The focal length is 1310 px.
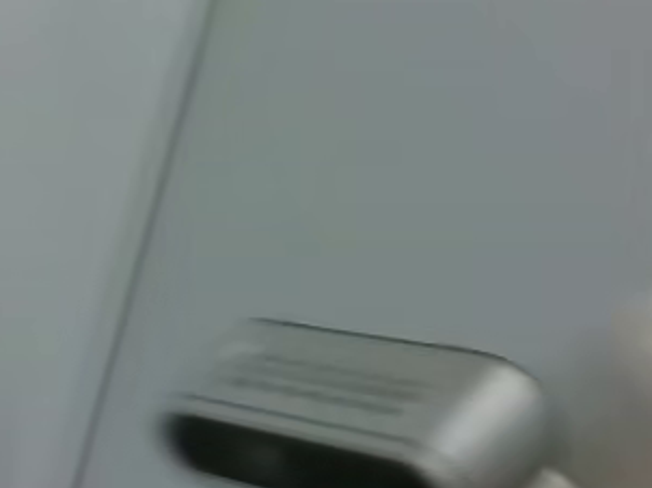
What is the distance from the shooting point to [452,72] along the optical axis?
101.7cm

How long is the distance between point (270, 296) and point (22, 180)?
220mm

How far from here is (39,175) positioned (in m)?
0.869

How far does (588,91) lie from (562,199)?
0.087 metres

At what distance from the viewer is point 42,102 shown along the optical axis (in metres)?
0.865

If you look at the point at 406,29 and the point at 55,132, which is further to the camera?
the point at 406,29

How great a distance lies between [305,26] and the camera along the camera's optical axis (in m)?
1.065

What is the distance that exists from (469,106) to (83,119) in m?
0.290

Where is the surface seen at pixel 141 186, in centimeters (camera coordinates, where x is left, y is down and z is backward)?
(14.3, -4.4, -101.0)

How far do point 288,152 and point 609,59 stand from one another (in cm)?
24.5

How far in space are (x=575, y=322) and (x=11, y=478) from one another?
39.5cm

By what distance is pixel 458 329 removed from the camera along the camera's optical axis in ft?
3.077

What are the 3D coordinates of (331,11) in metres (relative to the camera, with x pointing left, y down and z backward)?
(-0.004, -0.187, -1.065)

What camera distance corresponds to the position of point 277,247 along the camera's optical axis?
0.993 meters

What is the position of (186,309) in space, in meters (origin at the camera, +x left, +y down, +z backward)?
(0.105, 0.050, -0.991)

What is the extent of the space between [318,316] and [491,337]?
0.408 ft

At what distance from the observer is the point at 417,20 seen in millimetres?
1043

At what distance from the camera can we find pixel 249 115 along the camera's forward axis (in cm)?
104.3

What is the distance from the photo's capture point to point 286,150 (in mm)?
1024
